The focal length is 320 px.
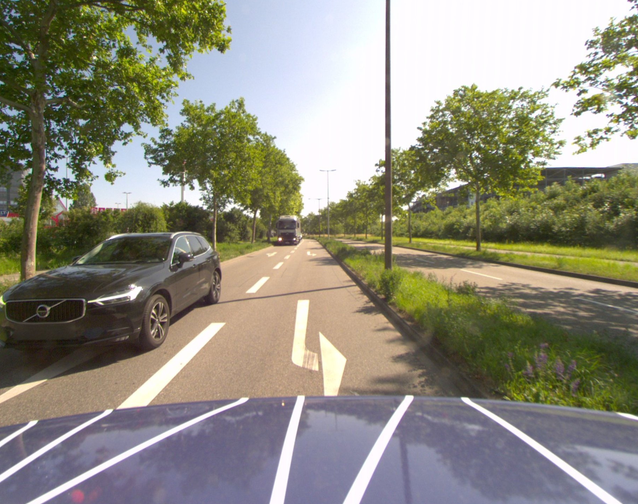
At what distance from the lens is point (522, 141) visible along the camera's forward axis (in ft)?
69.0

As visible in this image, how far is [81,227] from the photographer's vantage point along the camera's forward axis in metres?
18.9

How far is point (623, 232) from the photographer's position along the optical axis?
23.8 meters

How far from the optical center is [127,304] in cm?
389

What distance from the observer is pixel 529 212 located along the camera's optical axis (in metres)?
39.4

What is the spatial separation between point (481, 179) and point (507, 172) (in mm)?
2469

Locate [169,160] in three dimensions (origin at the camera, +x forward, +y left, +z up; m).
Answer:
(18.29, 8.99, 5.43)

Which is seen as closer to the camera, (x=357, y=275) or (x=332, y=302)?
(x=332, y=302)

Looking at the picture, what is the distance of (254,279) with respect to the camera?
39.2ft

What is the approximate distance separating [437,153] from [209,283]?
20.1 m

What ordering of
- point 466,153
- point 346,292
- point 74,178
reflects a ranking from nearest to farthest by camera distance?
point 346,292
point 74,178
point 466,153

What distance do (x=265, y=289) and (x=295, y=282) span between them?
1.44m

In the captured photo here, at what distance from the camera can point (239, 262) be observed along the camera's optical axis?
1923cm

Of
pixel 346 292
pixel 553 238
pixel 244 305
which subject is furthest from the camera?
pixel 553 238

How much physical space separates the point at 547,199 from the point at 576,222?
1134 centimetres

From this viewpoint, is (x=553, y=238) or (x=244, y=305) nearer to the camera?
(x=244, y=305)

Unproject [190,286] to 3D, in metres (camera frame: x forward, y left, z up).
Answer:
(5.77, 2.38, -0.62)

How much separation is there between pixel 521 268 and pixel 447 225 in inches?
1610

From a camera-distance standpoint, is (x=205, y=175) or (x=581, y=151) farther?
(x=205, y=175)

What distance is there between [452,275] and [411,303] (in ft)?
25.0

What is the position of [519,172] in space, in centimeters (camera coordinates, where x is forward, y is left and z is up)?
(1862, -1120, 452)

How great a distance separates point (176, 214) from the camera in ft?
99.1

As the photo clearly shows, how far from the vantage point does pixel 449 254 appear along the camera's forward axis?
74.8ft
